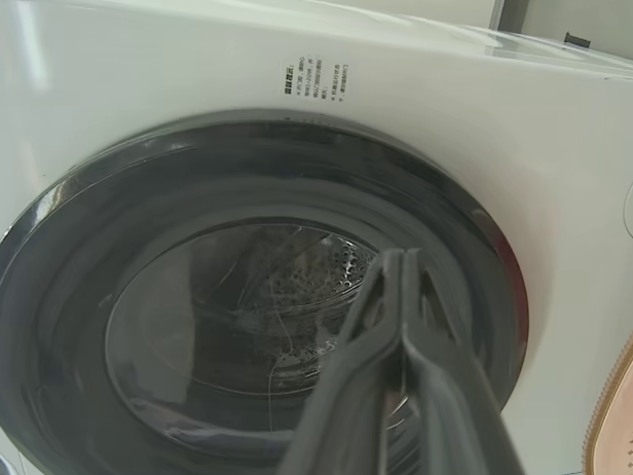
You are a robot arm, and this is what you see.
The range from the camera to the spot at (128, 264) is 18.2 inches.
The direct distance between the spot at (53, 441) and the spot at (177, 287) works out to 7.2 inches.
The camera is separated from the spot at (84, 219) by 16.7 inches.
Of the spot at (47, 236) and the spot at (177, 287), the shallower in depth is the spot at (47, 236).
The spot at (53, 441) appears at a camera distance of 20.3 inches.
